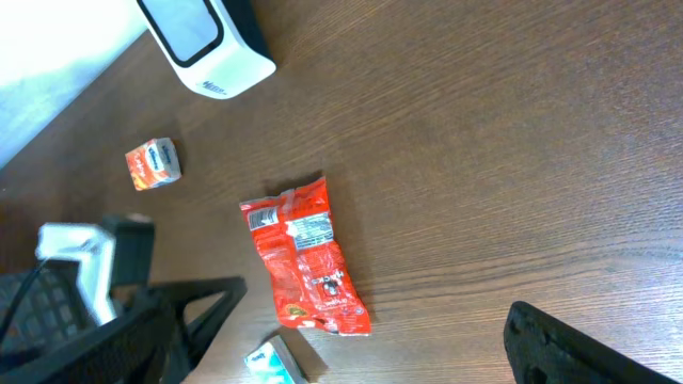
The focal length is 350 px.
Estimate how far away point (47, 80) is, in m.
0.50
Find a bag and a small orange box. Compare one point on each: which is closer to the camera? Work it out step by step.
Bag: at (288, 219), depth ≈ 35.1 cm
Small orange box: at (153, 158), depth ≈ 44.4 cm
Depths: 35.1 < 44.4
Closer to the camera: bag
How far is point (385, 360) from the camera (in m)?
0.37
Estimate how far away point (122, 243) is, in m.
0.22
